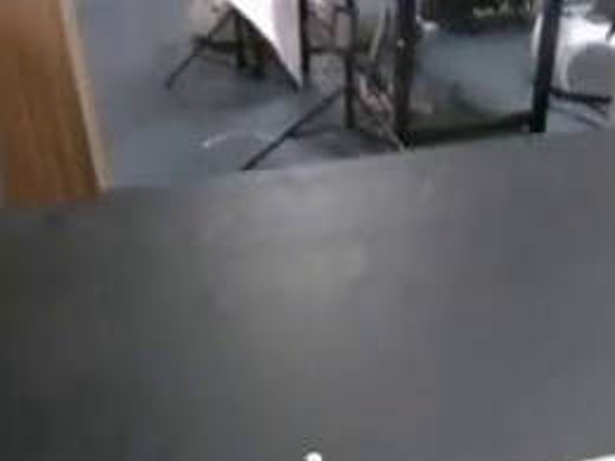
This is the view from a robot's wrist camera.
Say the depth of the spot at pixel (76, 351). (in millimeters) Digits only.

429

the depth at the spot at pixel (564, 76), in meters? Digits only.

2.927

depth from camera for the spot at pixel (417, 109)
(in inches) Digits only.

117.8

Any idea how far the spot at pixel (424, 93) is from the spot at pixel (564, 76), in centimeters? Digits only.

52.5

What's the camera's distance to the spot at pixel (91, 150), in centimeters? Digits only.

103.9

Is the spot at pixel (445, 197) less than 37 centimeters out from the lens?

No.

